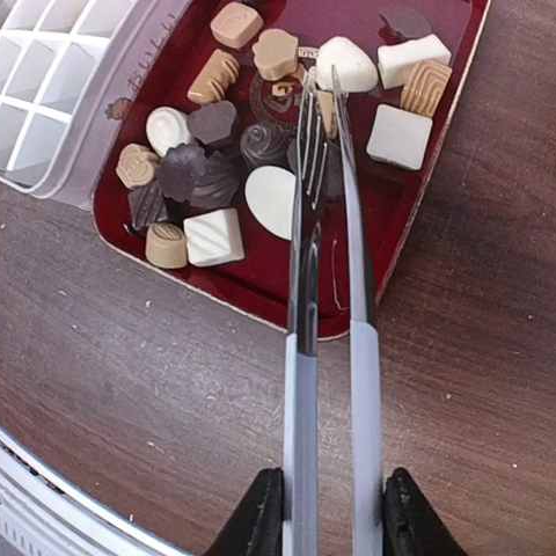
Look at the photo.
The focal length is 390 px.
Lining up the fingers on the chocolate @ 212,124 means moving them 61 mm left and 83 mm up.
Given the dark red tray @ 254,284 and the white divided box @ 24,66, the closer one to the gripper is the dark red tray.
From the viewpoint of this photo, the chocolate @ 212,124 is 187 mm away.
